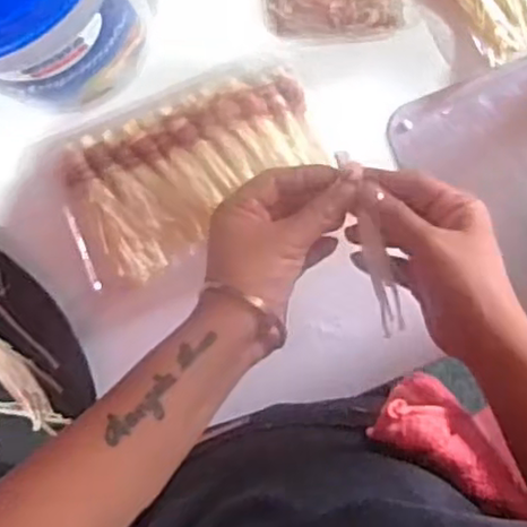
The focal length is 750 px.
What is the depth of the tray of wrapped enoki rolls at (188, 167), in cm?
58.7
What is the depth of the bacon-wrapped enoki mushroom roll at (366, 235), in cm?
46.8
